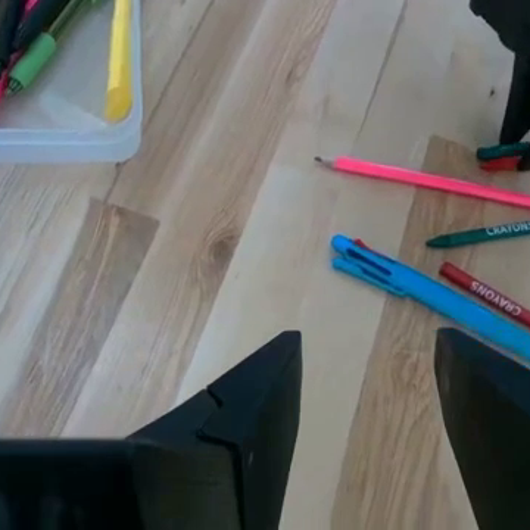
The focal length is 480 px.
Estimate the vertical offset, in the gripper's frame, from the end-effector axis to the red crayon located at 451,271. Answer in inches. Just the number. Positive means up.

-1.5

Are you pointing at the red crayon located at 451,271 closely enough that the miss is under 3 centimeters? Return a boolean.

false

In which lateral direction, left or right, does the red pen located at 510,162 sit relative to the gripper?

right

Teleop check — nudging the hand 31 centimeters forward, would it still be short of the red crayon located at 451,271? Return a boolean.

false

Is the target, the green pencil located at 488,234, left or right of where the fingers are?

right

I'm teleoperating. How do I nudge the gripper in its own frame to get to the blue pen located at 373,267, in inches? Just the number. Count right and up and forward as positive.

+0.5, -1.3, +5.9

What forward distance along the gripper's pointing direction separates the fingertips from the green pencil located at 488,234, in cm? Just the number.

17.5

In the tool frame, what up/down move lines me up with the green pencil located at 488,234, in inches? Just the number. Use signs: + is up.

-0.8

